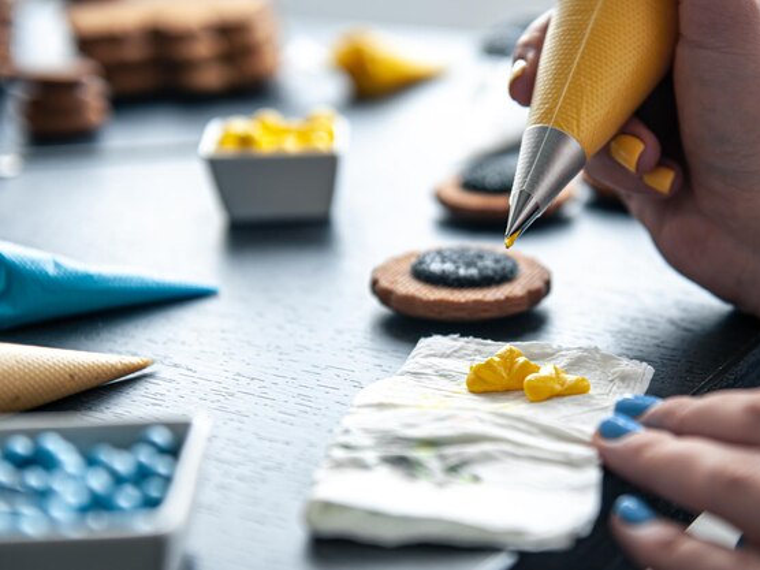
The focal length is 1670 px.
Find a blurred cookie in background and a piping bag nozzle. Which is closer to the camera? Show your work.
Blurred cookie in background: at (488, 189), depth ≈ 64.8 cm
Piping bag nozzle: at (540, 175), depth ≈ 51.6 cm
Compare the depths: 51.6 < 64.8
Closer: piping bag nozzle
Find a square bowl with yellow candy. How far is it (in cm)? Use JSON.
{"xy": [275, 164], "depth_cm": 63.4}
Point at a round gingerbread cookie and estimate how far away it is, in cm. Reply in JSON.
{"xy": [461, 283], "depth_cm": 54.7}
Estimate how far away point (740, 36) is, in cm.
54.2
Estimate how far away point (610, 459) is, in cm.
44.7
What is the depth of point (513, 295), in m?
0.537
